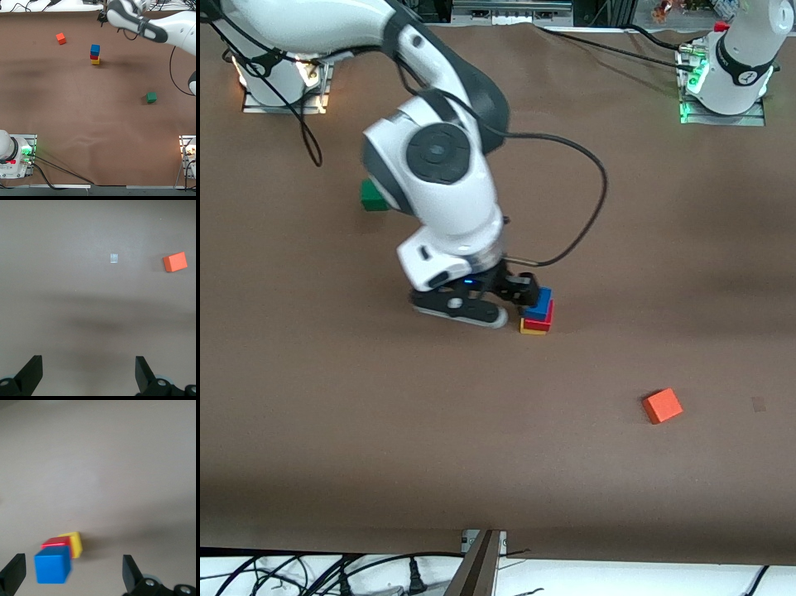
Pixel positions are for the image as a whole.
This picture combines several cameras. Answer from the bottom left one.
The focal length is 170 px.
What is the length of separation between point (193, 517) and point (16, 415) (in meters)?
0.492

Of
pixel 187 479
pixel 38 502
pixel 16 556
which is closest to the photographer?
pixel 16 556

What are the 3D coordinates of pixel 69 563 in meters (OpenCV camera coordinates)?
(-0.051, 0.118, 0.294)

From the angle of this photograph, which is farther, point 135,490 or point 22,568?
point 135,490

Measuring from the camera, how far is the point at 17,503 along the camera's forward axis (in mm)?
417

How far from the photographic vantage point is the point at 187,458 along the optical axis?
37.7 centimetres

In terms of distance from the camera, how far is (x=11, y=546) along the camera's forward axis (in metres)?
0.424

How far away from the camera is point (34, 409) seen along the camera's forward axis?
0.402m

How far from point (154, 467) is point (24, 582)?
17.40 inches

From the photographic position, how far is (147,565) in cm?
39.6

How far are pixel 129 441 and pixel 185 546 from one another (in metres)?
0.273

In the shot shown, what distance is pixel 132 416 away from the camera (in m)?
0.383

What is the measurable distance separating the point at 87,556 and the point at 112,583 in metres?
0.091

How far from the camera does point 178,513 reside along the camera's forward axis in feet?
1.263

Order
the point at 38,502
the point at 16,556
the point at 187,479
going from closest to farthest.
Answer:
the point at 16,556 → the point at 187,479 → the point at 38,502

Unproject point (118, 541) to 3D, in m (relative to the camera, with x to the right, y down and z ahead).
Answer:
(0.050, 0.105, 0.399)

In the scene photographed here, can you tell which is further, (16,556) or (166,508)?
(166,508)

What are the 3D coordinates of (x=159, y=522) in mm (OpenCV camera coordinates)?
(141, 56, 389)

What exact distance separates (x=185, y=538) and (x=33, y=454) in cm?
41.4

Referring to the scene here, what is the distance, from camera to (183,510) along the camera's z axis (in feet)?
1.258

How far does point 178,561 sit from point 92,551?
0.654 ft

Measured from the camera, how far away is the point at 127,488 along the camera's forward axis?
39.2 cm

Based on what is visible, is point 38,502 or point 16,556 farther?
point 38,502
